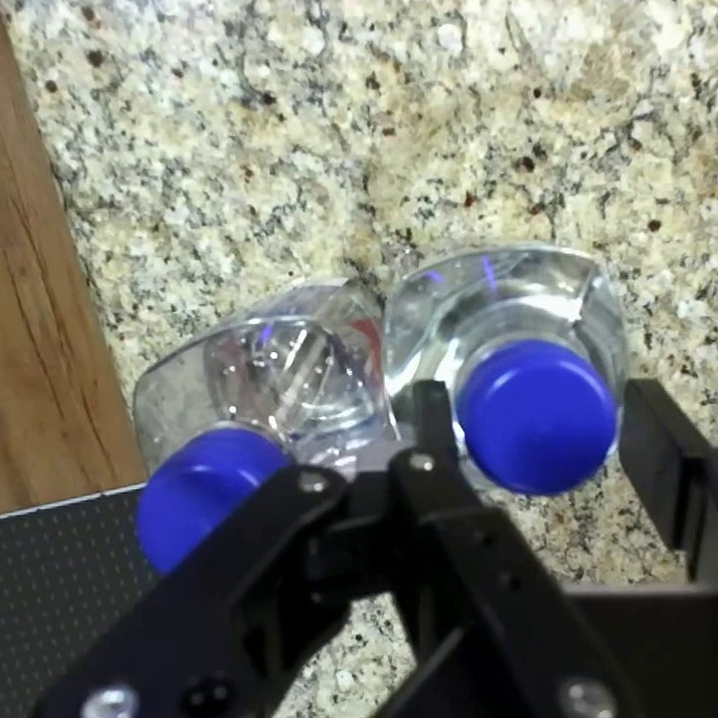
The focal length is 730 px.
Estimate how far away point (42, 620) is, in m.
1.290
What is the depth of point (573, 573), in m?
0.341
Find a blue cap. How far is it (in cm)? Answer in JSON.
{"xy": [537, 412], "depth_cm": 14.0}
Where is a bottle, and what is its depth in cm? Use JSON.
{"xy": [549, 372], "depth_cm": 13.9}
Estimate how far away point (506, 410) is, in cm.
14.0
